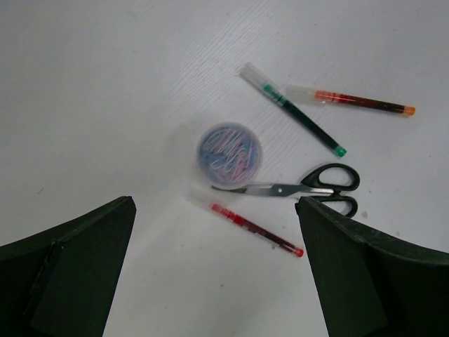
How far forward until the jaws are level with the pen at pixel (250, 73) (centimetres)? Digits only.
17.2
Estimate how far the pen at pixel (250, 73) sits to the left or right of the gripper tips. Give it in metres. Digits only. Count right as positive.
+0.030
